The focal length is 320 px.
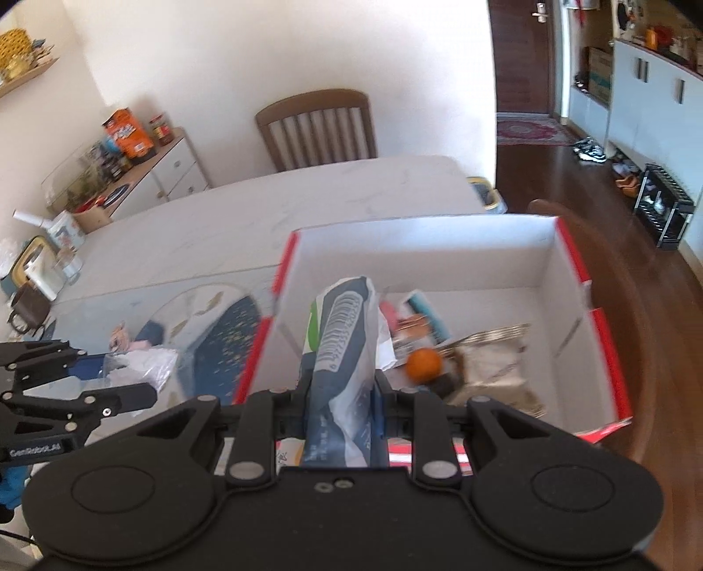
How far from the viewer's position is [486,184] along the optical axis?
1239 mm

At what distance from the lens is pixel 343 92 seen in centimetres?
97.7

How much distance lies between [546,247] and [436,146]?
1082 millimetres

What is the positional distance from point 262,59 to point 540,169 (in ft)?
5.96

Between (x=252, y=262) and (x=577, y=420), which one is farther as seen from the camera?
(x=252, y=262)

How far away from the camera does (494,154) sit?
1.19m

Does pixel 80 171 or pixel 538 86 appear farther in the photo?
pixel 538 86

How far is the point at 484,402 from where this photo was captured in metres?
0.09

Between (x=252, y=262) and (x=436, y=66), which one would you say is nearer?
(x=252, y=262)

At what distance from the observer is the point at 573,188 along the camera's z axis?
5.252 feet

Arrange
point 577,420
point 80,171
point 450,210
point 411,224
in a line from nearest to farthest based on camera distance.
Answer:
point 577,420
point 411,224
point 450,210
point 80,171

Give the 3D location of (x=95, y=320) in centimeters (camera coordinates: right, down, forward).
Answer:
(-50.0, 4.1, 51.8)

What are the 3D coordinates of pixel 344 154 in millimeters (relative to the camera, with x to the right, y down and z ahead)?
(-1, -579, 1216)

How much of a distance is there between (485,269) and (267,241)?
0.34 metres

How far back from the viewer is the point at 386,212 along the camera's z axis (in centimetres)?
50.3

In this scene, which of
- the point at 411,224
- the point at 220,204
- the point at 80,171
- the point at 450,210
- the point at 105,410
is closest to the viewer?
the point at 105,410

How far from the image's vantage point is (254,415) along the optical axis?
0.260ft

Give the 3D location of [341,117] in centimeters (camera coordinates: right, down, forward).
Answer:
(-1.3, -68.3, 109.0)

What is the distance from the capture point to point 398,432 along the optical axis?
98 millimetres

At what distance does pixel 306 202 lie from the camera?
22.58 inches

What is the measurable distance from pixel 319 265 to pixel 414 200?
23.1 centimetres

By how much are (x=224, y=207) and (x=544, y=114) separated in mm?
3076

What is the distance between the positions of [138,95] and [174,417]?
1.58 m
